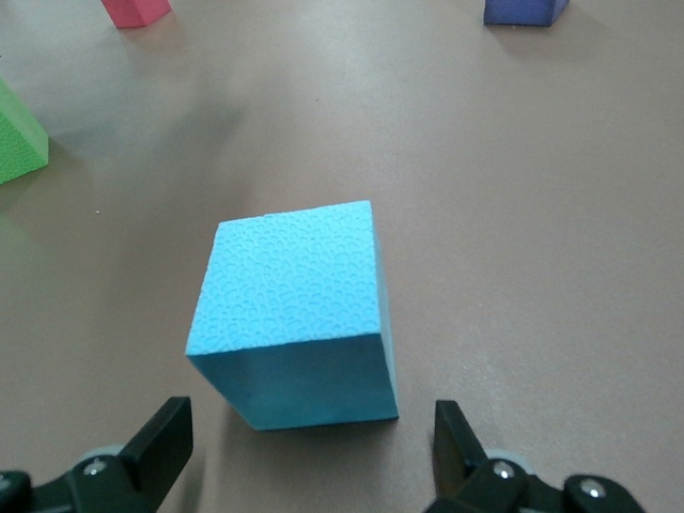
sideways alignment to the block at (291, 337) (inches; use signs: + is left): 0.2
